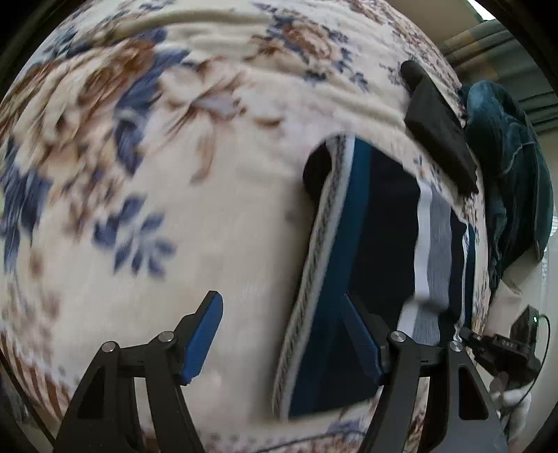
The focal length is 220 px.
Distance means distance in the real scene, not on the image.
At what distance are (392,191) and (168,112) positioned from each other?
19.5 cm

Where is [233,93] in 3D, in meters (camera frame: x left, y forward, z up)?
(0.042, 0.164, 0.134)

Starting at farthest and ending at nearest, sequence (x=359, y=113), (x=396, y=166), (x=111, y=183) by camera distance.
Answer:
(x=359, y=113) > (x=396, y=166) > (x=111, y=183)

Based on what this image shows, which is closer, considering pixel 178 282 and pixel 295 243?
pixel 178 282

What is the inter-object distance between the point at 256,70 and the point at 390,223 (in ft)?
0.65

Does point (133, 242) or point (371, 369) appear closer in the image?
point (371, 369)

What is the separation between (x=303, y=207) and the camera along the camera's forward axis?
182 mm

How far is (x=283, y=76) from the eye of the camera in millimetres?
187

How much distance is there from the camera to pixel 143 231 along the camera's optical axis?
133 mm

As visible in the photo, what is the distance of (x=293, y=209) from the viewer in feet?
0.58

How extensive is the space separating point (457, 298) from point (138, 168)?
0.32 m

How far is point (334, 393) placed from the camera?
0.12m

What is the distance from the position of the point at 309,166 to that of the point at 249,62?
141 millimetres

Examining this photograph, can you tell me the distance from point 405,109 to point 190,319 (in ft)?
1.39

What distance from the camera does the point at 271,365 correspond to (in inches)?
6.27

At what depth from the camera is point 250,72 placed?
0.565ft

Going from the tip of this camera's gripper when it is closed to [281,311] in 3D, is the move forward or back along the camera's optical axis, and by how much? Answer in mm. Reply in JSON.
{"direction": "forward", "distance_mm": 36}

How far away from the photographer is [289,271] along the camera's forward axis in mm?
172

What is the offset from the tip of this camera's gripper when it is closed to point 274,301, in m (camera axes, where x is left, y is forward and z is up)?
(0.002, 0.035, -0.016)

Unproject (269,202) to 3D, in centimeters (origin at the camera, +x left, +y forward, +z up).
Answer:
(0.7, 17.0, 2.8)

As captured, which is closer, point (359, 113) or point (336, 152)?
point (336, 152)

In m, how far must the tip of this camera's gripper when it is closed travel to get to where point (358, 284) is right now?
0.05

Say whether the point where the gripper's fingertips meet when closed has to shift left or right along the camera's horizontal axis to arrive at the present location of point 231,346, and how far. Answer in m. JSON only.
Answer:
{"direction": "left", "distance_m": 0.037}

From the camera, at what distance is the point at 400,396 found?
0.139 ft

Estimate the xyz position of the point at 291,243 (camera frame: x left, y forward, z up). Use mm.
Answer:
(-11, 175, -5)

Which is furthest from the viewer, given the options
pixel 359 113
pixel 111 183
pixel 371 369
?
pixel 359 113
